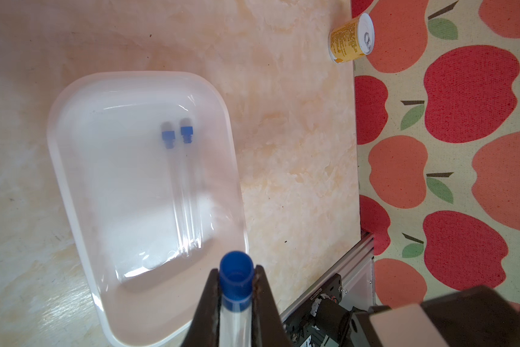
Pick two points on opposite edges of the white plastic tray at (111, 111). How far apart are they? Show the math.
Real size ~ 16.2 cm
Edges: (70, 225), (238, 179)
Size in the image = sqrt((238 - 70)**2 + (225 - 179)**2) = 174 px
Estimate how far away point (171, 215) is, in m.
0.266
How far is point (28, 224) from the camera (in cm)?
19.1
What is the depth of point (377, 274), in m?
0.648
